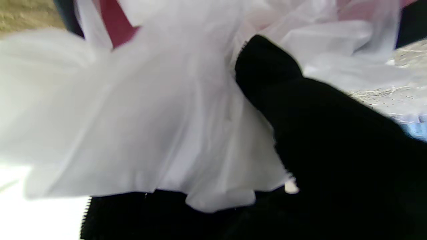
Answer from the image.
Query: Identify whichever of the surface at (379,100) and the surface at (36,10) lies farther from the camera.
Result: The surface at (379,100) is more distant.
Query: What distance separates the surface at (63,226) from the camera, in mm?
Result: It's 291 millimetres away.
Query: How far into the scene is the surface at (41,214), counting from the camera, in mm?
Result: That's 280 millimetres.
Query: the depth at the surface at (416,93), in mm?
Result: About 323 millimetres.
Query: Judging from the image, how far is the surface at (379,100) from the surface at (63,226), in mm?
Result: I get 628 millimetres.
Query: Can you tell how far the surface at (20,24) is from the camera, in mm?
Result: Looks like 190 millimetres.
